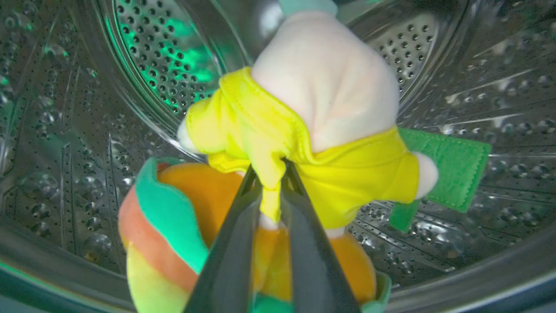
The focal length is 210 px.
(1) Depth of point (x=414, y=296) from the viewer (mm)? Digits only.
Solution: 145
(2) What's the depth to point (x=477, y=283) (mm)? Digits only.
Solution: 128
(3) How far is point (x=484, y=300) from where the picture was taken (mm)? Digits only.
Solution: 114
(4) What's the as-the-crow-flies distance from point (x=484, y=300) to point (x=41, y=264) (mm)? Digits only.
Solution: 247
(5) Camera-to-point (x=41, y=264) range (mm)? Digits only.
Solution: 104
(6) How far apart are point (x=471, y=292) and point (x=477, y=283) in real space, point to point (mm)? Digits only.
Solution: 9
